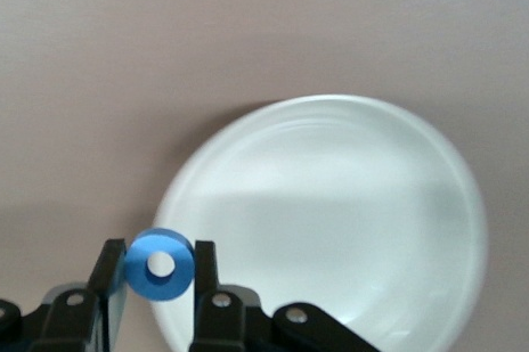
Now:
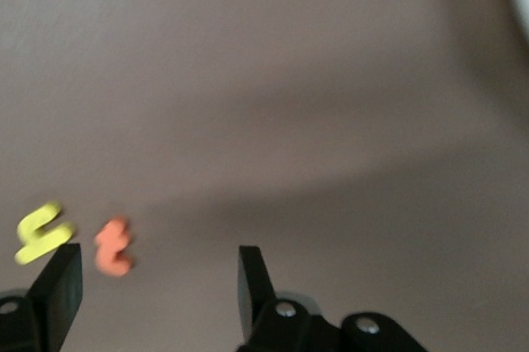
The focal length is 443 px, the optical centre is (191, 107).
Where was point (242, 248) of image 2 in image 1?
on the gripper
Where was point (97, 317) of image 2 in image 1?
out of view
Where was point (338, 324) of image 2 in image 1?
on the gripper
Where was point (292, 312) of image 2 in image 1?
on the gripper
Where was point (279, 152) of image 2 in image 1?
out of view
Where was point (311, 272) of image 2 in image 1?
out of view
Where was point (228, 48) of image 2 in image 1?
out of view
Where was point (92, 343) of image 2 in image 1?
out of view
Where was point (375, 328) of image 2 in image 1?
on the gripper
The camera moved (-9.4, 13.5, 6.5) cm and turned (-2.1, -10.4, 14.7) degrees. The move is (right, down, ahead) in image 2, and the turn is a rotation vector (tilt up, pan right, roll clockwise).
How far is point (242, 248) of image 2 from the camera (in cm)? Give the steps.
In image 1: it moves with the camera, so can't triangulate
Depth by eye: about 15.0 cm
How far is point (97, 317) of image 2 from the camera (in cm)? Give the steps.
In image 1: out of view, so can't triangulate
Depth by eye: about 25.4 cm
